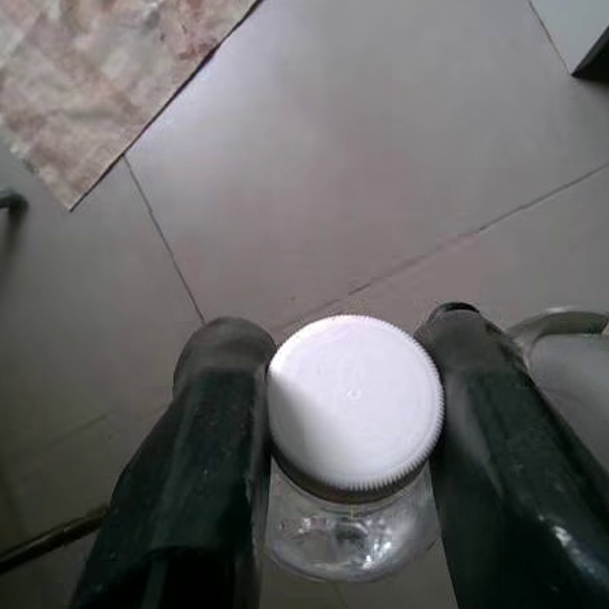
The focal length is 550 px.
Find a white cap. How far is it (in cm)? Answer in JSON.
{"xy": [355, 402], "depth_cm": 7.8}
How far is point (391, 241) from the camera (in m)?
0.632
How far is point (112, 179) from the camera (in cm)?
69.1
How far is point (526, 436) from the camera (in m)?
0.062
